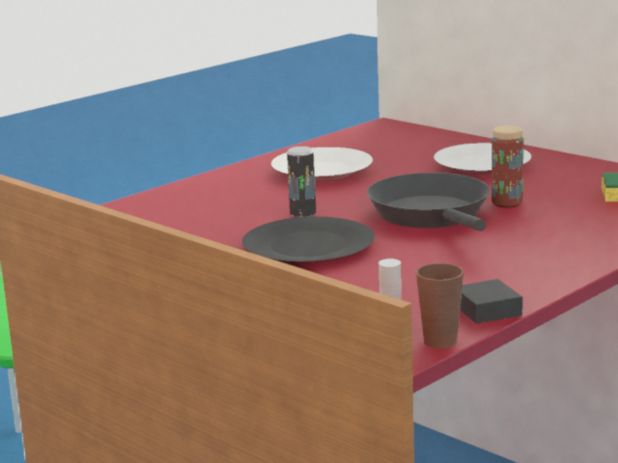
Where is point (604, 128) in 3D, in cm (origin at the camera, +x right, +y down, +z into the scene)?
(64.2, -22.3, 283.5)

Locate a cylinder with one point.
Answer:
(390, 278)

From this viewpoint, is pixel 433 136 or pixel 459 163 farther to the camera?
pixel 433 136

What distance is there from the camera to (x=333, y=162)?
2.912 meters

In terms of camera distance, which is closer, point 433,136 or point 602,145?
point 602,145

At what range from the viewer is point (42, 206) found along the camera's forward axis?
2406 mm

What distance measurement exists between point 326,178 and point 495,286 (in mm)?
761

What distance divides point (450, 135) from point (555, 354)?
57.6 cm

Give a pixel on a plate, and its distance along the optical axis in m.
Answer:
(330,162), 2.913 m

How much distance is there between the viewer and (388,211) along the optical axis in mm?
2491

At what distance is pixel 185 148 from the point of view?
6212mm

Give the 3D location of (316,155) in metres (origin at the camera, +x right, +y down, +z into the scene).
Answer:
(0.016, -0.170, 2.936)

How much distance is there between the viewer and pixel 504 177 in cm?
255.0

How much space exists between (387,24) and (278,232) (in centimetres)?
92.2

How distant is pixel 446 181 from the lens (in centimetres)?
265.3

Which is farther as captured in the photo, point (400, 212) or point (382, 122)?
point (382, 122)

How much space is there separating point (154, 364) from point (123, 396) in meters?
0.140

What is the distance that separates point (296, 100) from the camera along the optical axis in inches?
276.30

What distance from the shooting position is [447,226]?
2484 mm
